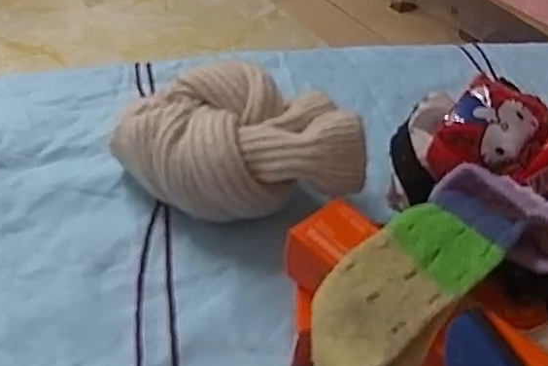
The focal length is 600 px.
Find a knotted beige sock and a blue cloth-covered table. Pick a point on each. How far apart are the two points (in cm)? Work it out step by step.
Knotted beige sock: pixel (237, 148), depth ≈ 22.7 cm
Blue cloth-covered table: pixel (14, 279), depth ≈ 23.1 cm
Difference in the image plane ≈ 10.4 cm
Depth difference = 23.1 - 22.7 = 0.4 cm
Straight-line distance = sqrt(difference in the image plane^2 + depth difference^2) = sqrt(10.4^2 + 0.4^2) = 10.4 cm
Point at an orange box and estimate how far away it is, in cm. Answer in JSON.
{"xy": [329, 255], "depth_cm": 17.6}
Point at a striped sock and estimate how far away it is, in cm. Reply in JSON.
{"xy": [402, 299], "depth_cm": 15.3}
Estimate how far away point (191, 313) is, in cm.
21.5
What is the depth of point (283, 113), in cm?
24.2
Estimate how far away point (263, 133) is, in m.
0.225
